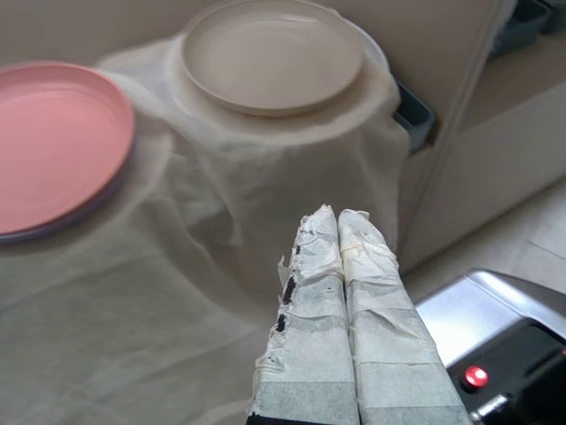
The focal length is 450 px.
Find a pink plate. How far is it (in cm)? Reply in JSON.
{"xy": [16, 148], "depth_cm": 41.1}
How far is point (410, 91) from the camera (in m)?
0.535
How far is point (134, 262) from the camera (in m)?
0.383
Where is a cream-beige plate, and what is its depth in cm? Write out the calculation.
Location: (273, 50)
Edges: (182, 58), (363, 58)
Size in the image = 363 - 182 = 181 px
True size: about 19.9 cm
Distance from the camera = focal length * true size / size in the image = 450 * 19.9 / 181 = 49.5 cm
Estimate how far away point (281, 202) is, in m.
0.445
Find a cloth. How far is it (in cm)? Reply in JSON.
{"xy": [62, 348], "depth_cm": 36.0}
